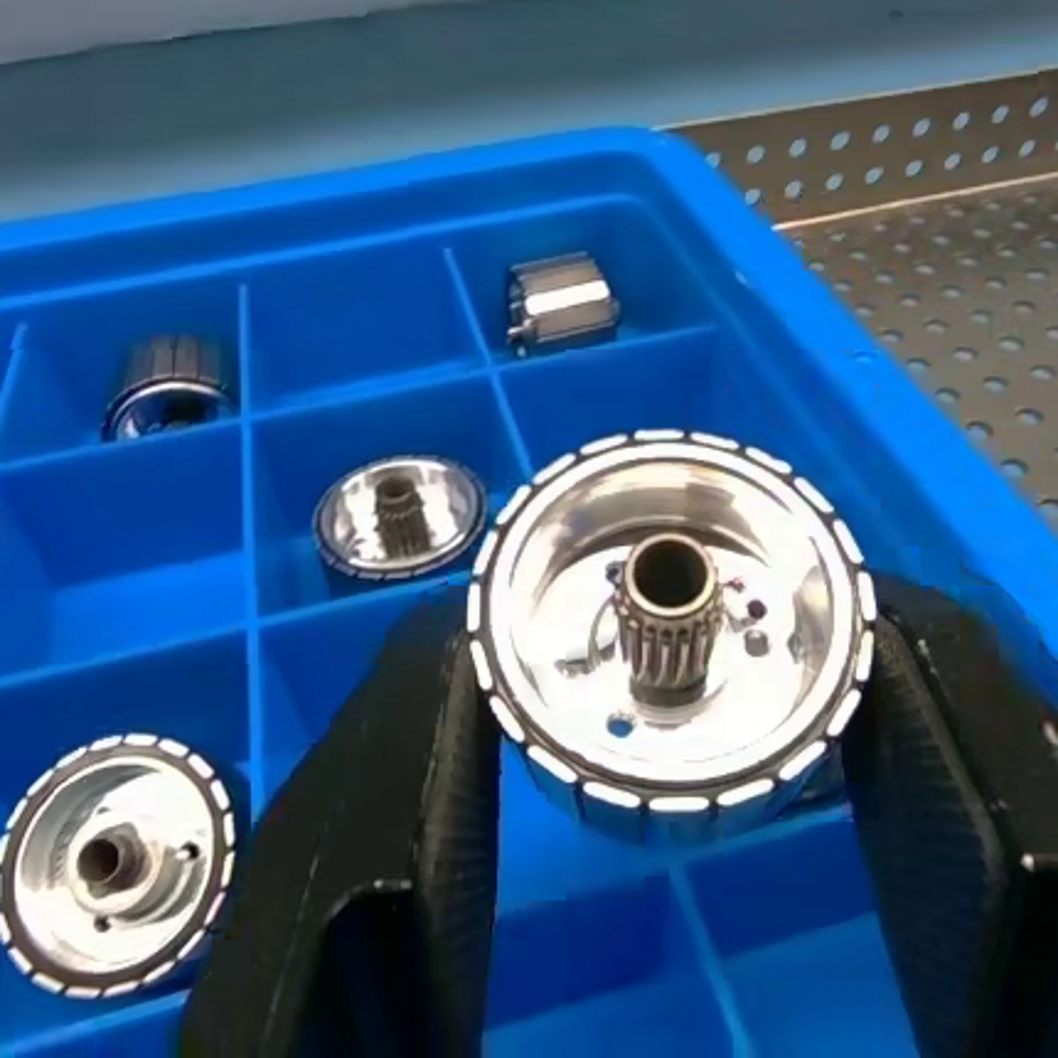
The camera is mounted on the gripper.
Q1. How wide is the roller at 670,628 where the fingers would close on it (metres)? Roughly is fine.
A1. 0.04 meters

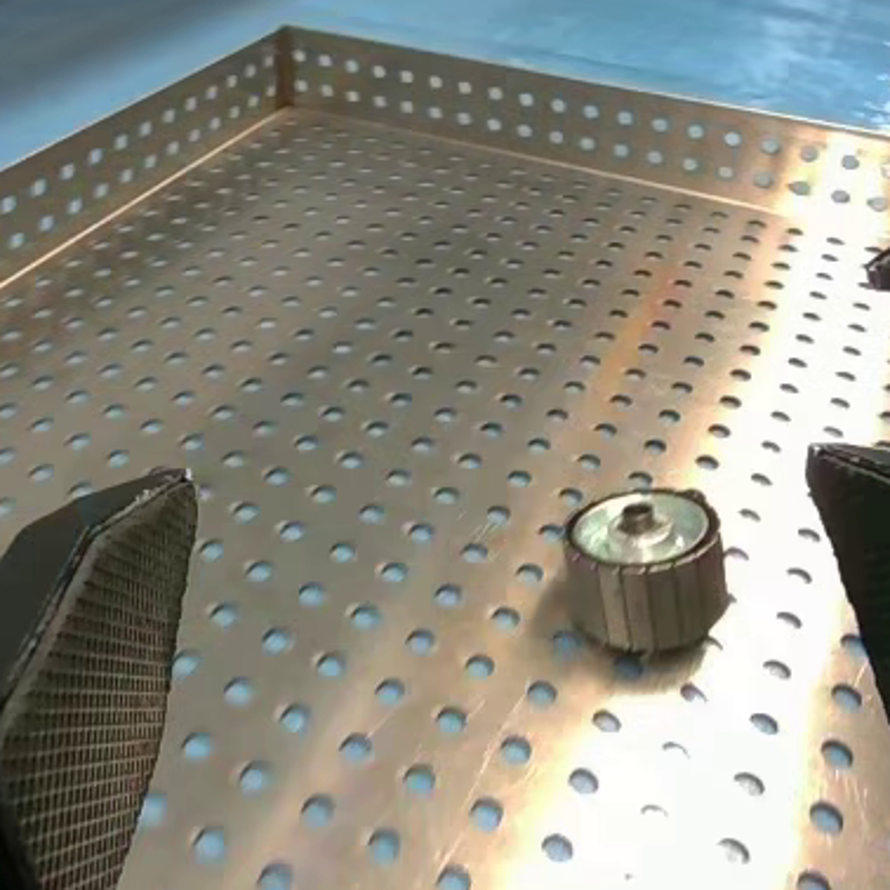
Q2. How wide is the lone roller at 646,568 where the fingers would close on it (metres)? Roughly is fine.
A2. 0.04 meters

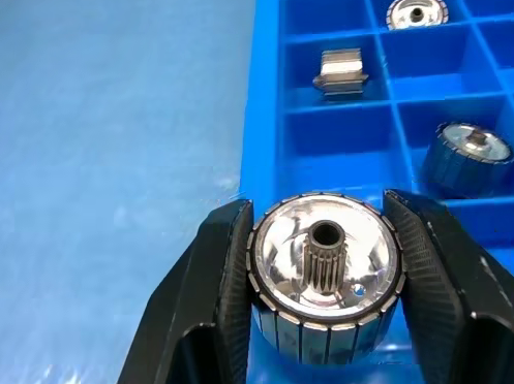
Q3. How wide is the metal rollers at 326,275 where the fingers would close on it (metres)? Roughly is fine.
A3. 0.03 meters

